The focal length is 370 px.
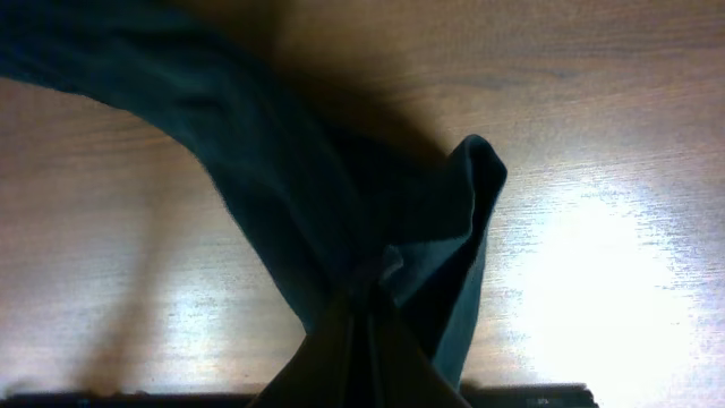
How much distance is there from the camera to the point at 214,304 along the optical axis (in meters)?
0.42

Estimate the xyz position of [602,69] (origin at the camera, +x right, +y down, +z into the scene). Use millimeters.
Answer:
(188, -103, 282)

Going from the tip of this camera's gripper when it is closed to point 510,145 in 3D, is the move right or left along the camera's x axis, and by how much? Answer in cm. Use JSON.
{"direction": "right", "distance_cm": 12.8}

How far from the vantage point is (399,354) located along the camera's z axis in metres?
0.07

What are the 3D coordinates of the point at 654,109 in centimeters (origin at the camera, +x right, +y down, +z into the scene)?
(23.2, -7.3, 28.6)

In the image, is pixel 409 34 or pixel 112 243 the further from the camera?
pixel 112 243

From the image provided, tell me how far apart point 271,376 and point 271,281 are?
5.27 inches

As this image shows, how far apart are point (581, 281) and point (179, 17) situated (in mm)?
427

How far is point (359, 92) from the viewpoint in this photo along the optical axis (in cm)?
31.5

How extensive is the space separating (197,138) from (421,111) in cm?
20.3

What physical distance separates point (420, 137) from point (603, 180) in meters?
0.16

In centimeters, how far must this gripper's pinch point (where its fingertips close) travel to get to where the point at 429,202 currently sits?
22.8

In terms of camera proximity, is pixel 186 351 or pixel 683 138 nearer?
pixel 683 138

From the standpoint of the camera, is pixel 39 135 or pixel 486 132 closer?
pixel 486 132

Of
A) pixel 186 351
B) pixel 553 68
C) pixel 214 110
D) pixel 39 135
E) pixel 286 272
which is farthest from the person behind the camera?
pixel 186 351

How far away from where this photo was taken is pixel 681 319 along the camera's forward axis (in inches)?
13.36

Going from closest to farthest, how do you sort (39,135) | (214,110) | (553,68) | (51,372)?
(553,68) < (214,110) < (39,135) < (51,372)

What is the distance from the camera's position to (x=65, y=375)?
0.49m

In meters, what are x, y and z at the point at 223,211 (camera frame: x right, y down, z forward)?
(-0.138, 0.009, 0.373)

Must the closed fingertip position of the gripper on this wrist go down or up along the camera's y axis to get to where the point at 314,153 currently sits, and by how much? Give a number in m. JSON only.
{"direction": "up", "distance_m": 0.076}

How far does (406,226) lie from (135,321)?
0.36 meters

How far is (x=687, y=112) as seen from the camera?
0.28 m

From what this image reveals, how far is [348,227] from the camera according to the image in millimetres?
310

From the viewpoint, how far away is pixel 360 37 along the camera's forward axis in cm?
30.1

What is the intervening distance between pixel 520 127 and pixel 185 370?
0.47 metres

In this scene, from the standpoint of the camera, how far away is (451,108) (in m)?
0.31

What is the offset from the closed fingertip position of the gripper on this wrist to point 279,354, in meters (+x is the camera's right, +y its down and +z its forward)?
(-0.093, 0.141, 0.331)
